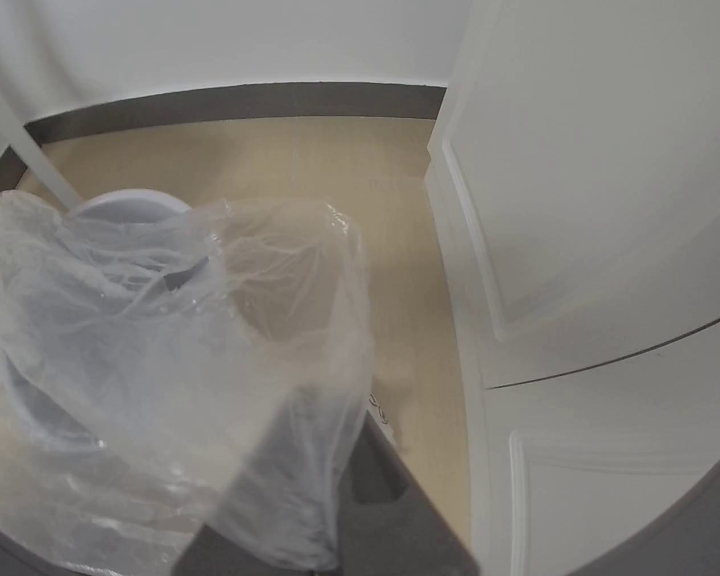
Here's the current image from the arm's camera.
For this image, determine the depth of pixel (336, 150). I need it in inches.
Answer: It's roughly 22.5 inches from the lens.
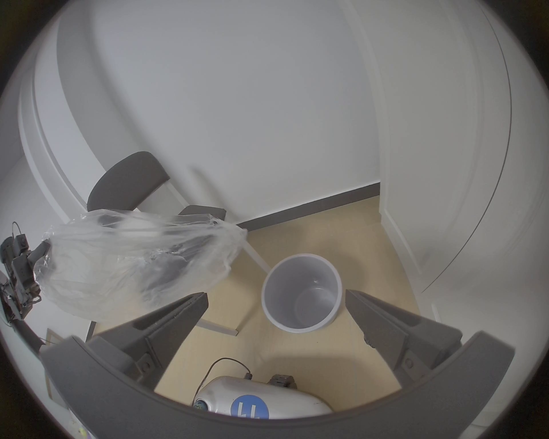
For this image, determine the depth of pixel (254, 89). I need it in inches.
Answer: It's roughly 18.4 inches from the lens.
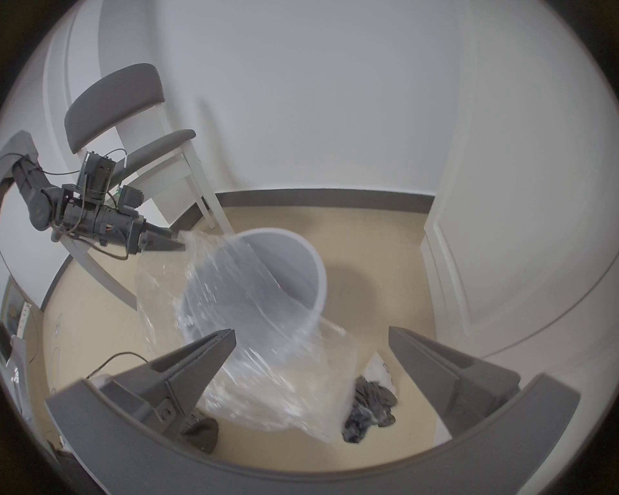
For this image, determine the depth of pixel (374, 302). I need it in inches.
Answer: It's roughly 16.6 inches from the lens.
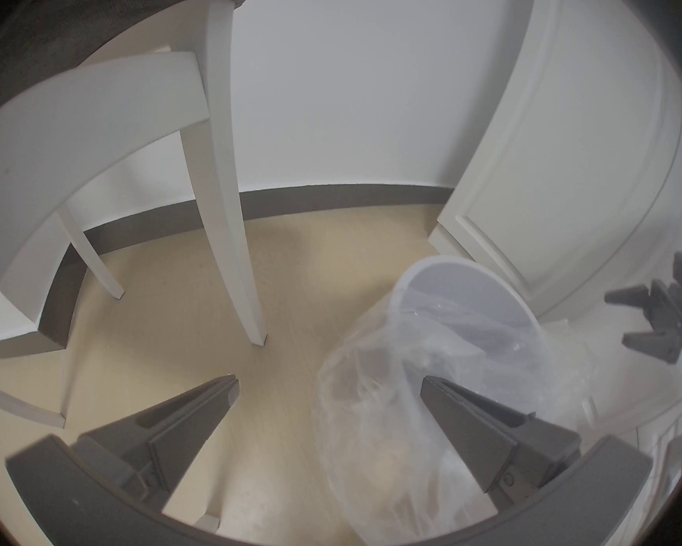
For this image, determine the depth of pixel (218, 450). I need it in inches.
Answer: It's roughly 8.2 inches from the lens.
